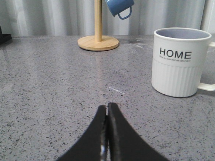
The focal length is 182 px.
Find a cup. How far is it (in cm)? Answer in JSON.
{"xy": [180, 61], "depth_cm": 26.9}
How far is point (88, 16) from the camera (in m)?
0.684
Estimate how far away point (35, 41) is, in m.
0.616
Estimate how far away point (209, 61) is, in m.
0.434
